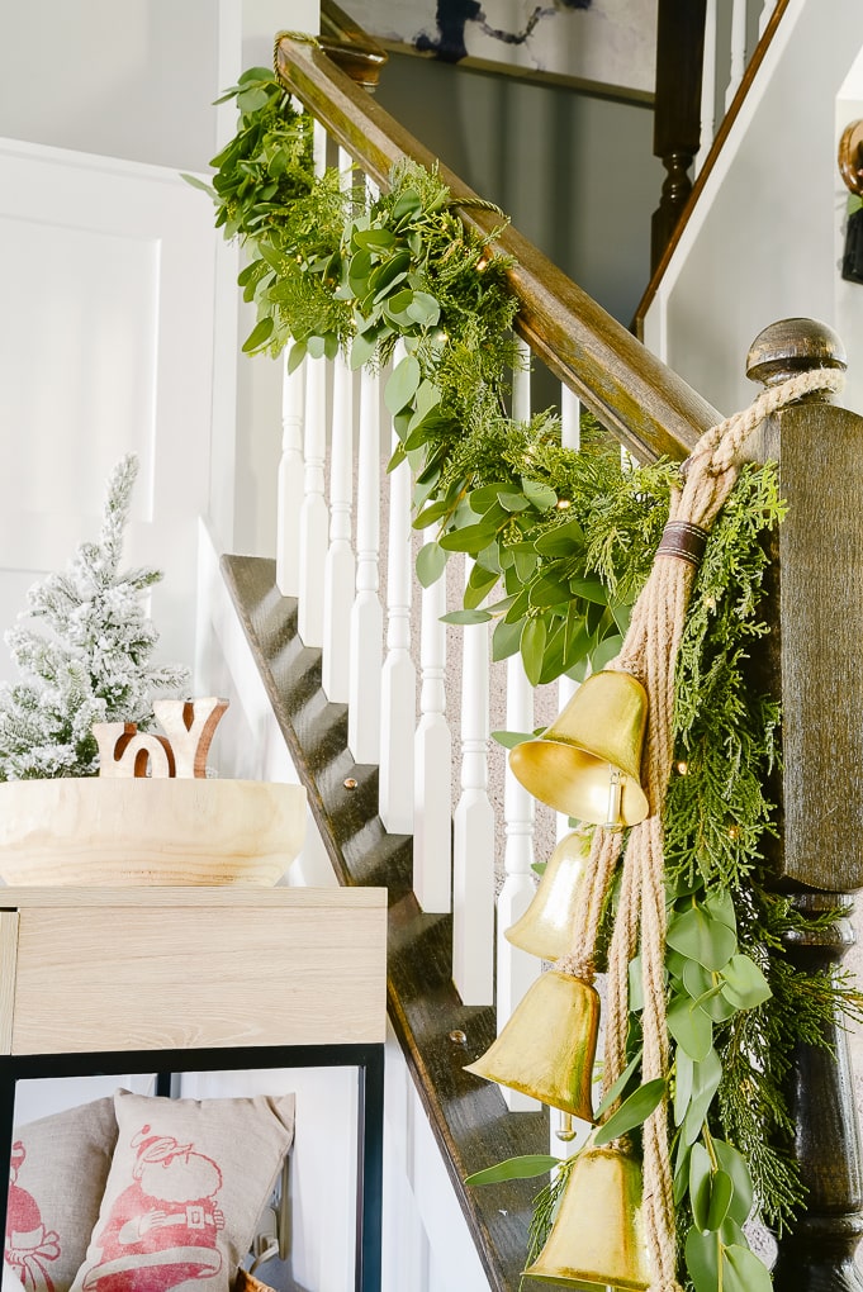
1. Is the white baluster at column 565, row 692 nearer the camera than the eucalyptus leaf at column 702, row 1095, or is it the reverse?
The eucalyptus leaf
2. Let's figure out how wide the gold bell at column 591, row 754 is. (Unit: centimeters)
12.4 cm
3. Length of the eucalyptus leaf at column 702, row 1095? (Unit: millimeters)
77 mm
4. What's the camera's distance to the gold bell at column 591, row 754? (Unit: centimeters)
152.2 cm
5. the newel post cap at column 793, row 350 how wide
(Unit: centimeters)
8.1 cm
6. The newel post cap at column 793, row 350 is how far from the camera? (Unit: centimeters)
155.7 cm
